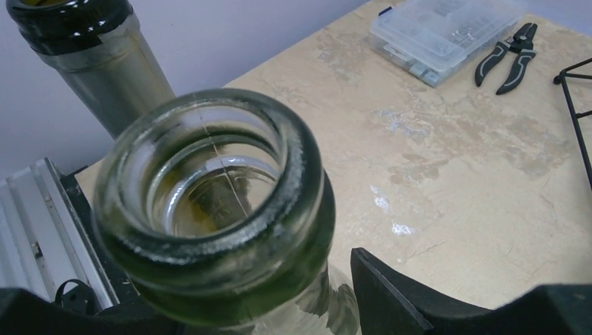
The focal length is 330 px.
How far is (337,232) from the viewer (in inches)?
13.75

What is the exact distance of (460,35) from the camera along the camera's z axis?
458mm

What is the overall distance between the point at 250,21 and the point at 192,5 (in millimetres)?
96

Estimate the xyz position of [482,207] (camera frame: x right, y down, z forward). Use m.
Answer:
(0.202, 0.044, 0.353)

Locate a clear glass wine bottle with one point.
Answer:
(213,207)

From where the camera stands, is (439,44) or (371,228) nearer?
(371,228)

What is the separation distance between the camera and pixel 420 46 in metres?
0.448

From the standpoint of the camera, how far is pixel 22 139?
0.393m

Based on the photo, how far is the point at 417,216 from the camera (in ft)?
1.159

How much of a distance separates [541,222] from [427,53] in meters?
0.248

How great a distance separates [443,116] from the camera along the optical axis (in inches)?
16.86

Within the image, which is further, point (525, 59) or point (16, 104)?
point (525, 59)

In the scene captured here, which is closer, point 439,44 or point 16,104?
point 16,104

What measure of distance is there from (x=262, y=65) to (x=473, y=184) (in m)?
0.342

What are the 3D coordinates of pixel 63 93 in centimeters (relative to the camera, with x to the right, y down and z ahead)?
(-27.8, -8.9, 38.9)

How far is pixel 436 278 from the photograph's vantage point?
12.43 inches

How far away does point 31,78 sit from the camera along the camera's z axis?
35.9 cm

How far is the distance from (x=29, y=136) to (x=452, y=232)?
1.653 feet
